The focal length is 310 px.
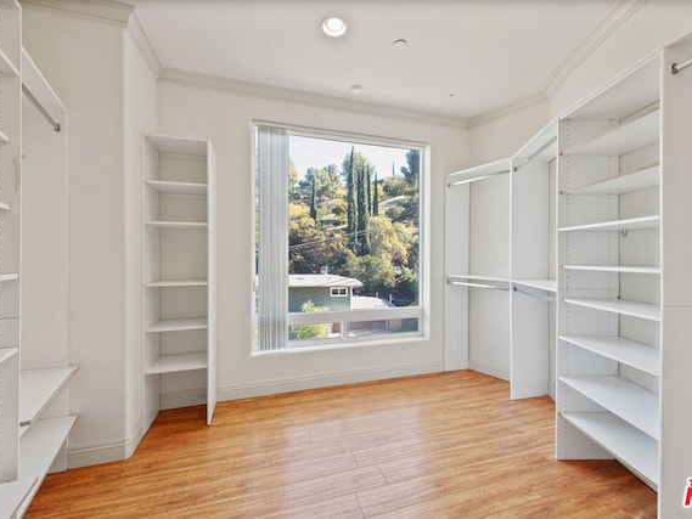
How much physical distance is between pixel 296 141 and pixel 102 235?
5.92 ft

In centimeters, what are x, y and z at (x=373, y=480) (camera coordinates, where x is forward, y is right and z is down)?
(176, 16, 125)

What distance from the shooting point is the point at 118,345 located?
6.47 feet

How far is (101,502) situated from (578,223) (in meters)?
3.13

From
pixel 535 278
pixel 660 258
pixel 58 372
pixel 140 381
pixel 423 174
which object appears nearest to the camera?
pixel 660 258

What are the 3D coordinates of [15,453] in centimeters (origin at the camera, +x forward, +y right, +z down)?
(125, -128, 76)

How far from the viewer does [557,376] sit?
199cm

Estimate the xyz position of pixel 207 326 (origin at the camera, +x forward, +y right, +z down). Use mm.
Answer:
(2372, -1033, 502)

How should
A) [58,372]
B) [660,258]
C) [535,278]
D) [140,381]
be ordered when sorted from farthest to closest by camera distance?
[535,278] > [140,381] > [58,372] > [660,258]

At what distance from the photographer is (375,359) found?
10.6 ft

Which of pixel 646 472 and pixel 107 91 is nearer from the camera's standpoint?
pixel 646 472

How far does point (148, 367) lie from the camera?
2.28 meters

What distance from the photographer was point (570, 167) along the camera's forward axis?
6.36 ft

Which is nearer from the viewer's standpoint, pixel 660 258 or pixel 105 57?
pixel 660 258

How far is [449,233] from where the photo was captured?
11.3ft

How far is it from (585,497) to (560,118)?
2137 mm

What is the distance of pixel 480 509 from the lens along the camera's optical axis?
154 cm

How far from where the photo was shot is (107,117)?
6.40ft

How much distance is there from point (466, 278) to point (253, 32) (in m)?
2.93

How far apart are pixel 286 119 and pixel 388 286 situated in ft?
6.36

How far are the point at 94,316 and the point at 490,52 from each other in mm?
3288

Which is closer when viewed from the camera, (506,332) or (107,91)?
(107,91)

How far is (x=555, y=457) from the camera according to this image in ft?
6.37
